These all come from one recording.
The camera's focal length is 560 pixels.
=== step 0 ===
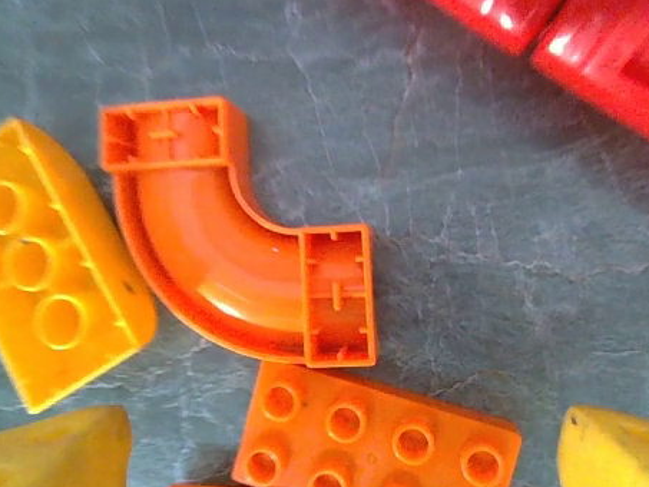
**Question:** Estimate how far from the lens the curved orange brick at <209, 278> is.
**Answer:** 13.8 cm

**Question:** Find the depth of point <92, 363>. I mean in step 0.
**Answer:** 13.1 cm

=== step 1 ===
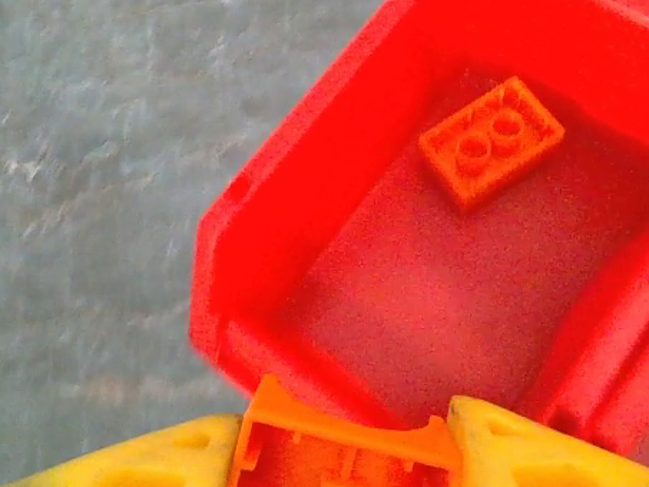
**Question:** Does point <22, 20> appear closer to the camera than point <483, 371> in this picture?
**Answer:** No

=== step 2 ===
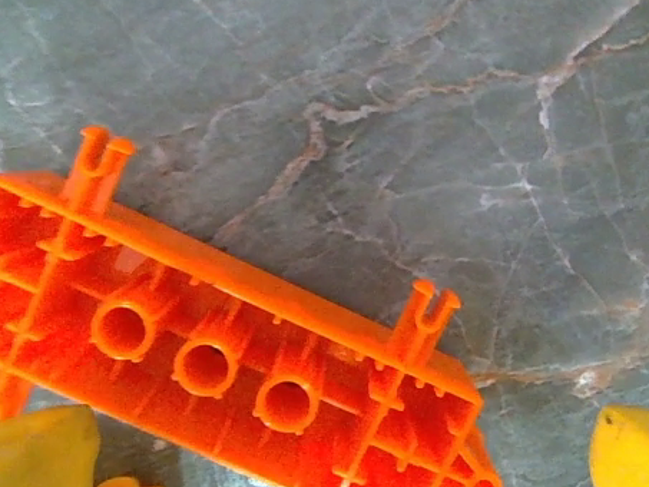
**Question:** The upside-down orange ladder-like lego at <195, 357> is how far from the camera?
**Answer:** 10.3 cm

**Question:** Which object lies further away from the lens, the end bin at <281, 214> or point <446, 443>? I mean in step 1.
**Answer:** The end bin at <281, 214>

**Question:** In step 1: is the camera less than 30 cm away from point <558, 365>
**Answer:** Yes

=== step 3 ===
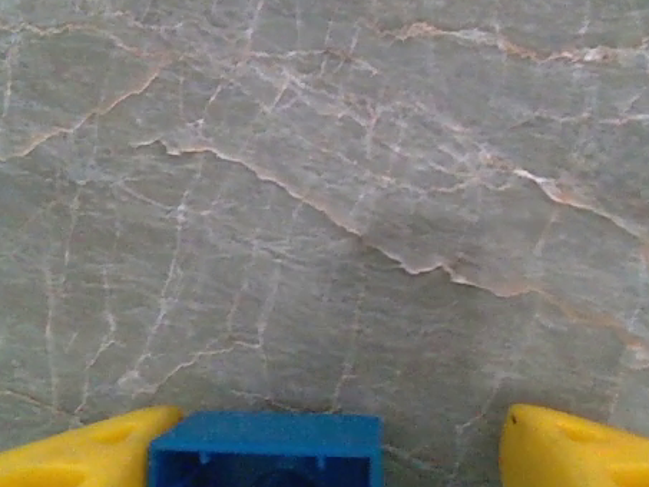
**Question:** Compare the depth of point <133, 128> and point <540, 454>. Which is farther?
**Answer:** Point <133, 128>

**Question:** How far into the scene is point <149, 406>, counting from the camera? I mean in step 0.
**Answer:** 15.3 cm

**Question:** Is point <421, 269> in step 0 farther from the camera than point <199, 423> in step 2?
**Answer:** Yes

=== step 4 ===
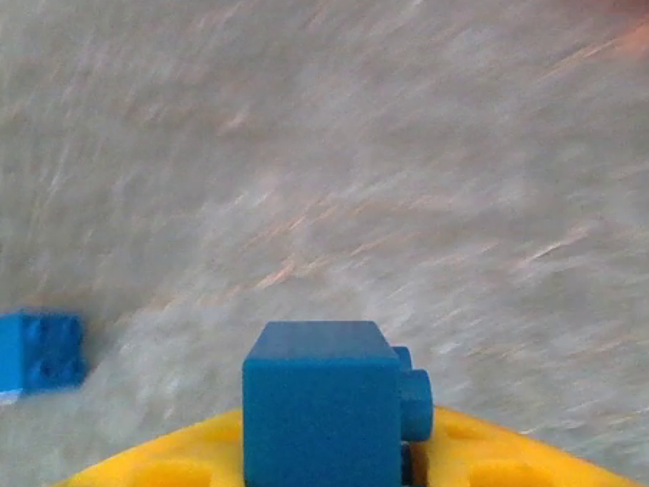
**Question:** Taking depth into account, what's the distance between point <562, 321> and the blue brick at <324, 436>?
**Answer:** 14.2 cm

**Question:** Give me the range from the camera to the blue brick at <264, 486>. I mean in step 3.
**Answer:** 8.4 cm

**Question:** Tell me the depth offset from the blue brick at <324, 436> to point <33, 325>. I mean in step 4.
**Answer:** 15.0 cm

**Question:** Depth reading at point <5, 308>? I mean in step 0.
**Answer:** 13.7 cm

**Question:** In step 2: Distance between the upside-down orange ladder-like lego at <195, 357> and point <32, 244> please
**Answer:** 3.9 cm

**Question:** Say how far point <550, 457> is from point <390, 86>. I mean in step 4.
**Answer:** 17.1 cm

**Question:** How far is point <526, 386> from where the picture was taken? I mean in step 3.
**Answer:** 9.5 cm

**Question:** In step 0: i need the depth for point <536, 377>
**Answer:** 13.6 cm

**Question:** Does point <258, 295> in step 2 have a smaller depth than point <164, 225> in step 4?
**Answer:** Yes

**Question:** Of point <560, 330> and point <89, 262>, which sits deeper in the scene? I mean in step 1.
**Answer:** Point <89, 262>

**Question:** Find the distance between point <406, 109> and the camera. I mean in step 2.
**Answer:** 11.4 cm

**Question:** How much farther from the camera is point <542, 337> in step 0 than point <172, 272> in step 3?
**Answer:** 3.2 cm

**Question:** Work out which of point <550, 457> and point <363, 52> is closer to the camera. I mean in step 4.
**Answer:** Point <550, 457>

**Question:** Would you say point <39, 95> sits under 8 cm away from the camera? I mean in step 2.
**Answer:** No

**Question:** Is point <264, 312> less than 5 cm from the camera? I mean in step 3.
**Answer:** No

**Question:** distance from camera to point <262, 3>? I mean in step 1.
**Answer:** 29.3 cm

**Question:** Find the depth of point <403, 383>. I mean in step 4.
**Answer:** 7.9 cm

